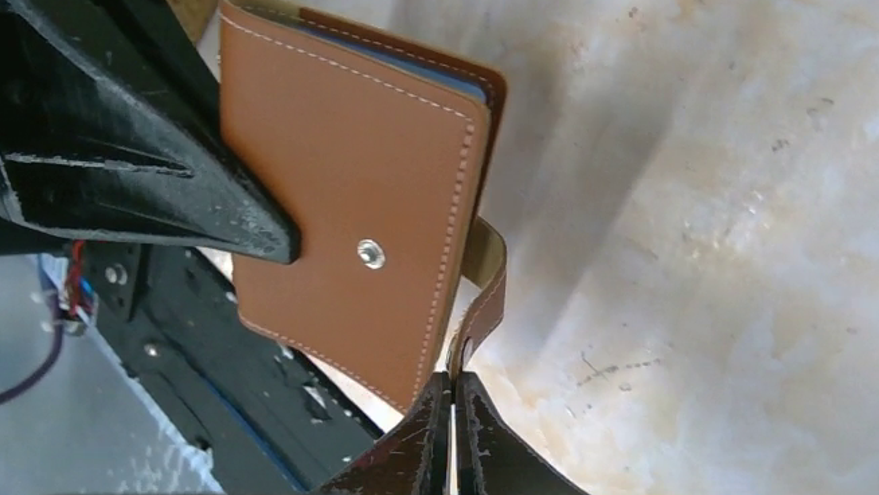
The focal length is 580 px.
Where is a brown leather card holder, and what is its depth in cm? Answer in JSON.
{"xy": [362, 115], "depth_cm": 13.4}
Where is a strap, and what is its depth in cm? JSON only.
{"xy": [484, 257], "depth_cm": 15.8}
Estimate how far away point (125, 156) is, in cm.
16.1
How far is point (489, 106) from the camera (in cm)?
13.0
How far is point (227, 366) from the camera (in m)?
0.334
